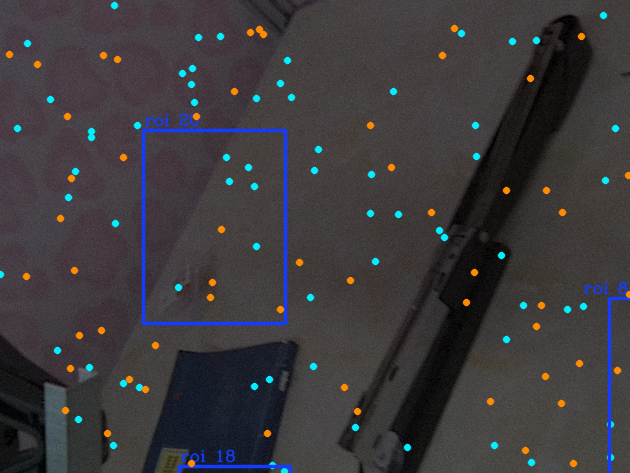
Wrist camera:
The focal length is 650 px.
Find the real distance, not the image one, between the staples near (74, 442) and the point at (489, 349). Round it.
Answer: Approx. 25 centimetres.
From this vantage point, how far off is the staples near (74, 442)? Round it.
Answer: Approx. 16 centimetres.
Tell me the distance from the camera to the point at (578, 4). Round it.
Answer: Approx. 44 centimetres.
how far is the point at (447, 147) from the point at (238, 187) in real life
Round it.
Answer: Approx. 28 centimetres.
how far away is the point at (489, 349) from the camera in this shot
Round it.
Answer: Approx. 36 centimetres.
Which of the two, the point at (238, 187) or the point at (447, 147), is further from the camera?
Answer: The point at (238, 187).
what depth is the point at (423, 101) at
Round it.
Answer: Approx. 52 centimetres.
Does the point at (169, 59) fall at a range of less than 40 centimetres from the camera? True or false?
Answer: False.
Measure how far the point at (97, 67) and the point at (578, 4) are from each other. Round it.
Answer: Approx. 53 centimetres.
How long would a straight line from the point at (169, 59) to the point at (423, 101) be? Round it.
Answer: Approx. 41 centimetres.
